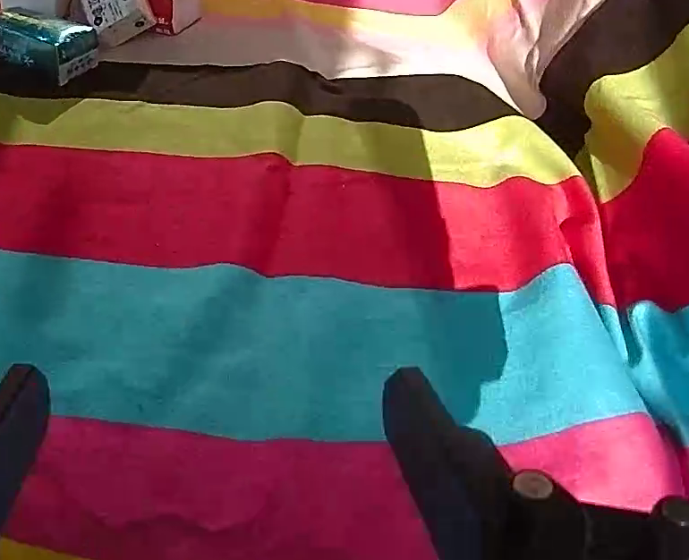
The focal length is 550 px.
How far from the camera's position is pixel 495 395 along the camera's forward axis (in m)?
0.171

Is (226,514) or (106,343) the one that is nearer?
(226,514)

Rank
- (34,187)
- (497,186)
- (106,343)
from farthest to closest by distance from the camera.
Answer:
1. (497,186)
2. (34,187)
3. (106,343)

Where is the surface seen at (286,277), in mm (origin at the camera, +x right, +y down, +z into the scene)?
(-20, -1, 192)

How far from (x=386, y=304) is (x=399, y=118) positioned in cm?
11.5

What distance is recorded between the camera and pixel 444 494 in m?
0.082

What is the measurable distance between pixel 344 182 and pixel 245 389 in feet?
0.342

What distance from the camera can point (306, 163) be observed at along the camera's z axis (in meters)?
0.233

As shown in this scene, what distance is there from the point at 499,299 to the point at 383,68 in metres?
0.174

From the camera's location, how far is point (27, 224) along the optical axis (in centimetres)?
18.6

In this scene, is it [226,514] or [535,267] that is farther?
[535,267]

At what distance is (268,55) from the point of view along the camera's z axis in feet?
0.991

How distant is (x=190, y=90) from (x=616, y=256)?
8.38 inches

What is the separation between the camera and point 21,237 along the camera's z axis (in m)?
0.181

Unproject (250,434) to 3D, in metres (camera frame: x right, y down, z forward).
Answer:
(-0.026, 0.044, 0.152)

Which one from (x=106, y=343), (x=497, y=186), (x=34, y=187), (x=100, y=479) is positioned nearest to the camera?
(x=100, y=479)

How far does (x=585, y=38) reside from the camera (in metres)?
0.225

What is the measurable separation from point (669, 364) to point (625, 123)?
9.5cm

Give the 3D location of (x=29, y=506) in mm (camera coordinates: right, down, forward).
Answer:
(-80, 64, 122)

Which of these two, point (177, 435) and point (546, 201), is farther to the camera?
point (546, 201)

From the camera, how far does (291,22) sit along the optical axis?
33.3 cm

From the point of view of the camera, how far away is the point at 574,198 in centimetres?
22.9

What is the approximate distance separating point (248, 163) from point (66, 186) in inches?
3.01
